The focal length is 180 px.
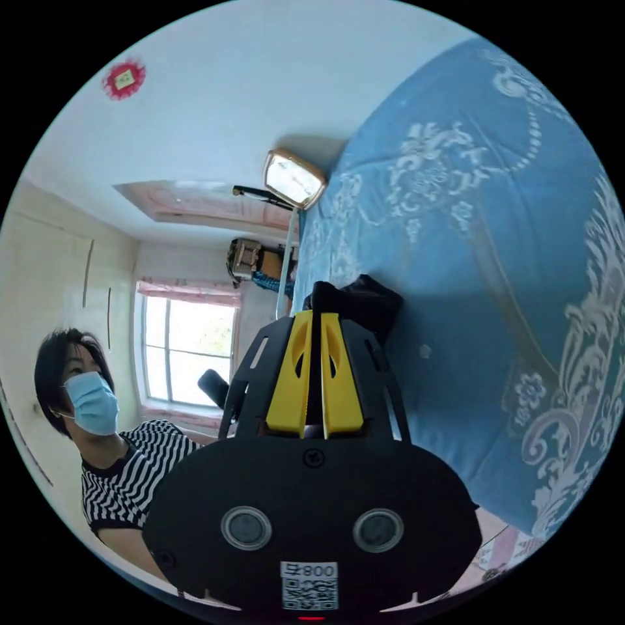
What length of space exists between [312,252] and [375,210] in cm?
53.2

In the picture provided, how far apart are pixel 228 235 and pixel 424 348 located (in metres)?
2.737

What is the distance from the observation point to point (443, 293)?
10.07 inches

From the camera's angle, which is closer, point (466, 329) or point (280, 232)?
point (466, 329)

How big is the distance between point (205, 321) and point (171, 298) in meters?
0.793

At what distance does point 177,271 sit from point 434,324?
12.400 ft

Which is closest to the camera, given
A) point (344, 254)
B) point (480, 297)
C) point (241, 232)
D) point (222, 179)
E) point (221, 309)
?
point (480, 297)

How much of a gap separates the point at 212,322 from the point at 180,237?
1.666 m

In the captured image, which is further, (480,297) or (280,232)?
(280,232)

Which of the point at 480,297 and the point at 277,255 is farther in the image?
the point at 277,255

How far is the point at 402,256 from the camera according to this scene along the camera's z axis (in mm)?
351

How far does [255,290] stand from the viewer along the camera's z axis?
3.265 m

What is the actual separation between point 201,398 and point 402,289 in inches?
176.65

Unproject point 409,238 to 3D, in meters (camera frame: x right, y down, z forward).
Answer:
(0.195, -0.164, 0.331)

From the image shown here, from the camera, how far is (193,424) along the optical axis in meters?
3.027

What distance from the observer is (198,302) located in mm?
2900

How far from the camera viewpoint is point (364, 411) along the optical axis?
0.208 ft

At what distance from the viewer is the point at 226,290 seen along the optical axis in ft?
9.798

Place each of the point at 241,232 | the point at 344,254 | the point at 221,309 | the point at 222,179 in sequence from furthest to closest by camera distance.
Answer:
the point at 221,309
the point at 241,232
the point at 222,179
the point at 344,254

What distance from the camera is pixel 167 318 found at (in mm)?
2930

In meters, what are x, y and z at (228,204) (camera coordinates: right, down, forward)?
(-0.919, -1.180, 1.580)

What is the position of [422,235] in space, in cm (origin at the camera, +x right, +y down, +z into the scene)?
(20.6, -16.0, 30.0)

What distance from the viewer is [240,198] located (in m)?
1.435
